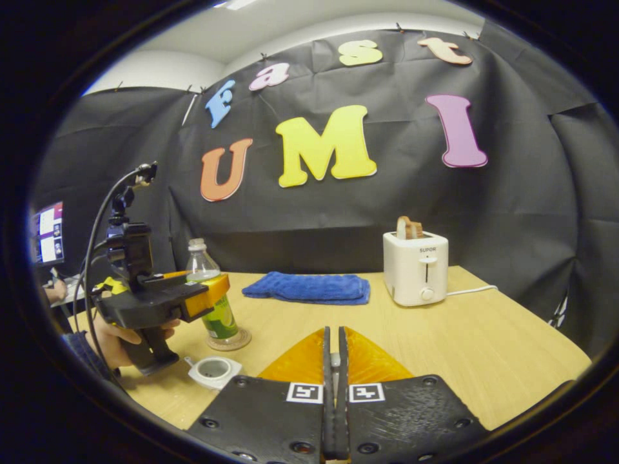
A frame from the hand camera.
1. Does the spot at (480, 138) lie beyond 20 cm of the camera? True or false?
True
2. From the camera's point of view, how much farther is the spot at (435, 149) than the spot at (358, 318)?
10.1 cm
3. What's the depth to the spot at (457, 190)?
47.0 cm
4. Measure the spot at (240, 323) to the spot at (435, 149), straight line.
72.4 cm
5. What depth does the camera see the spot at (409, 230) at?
44.3 cm
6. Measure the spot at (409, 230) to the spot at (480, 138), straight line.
41.3 cm
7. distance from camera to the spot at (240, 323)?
39.7 cm
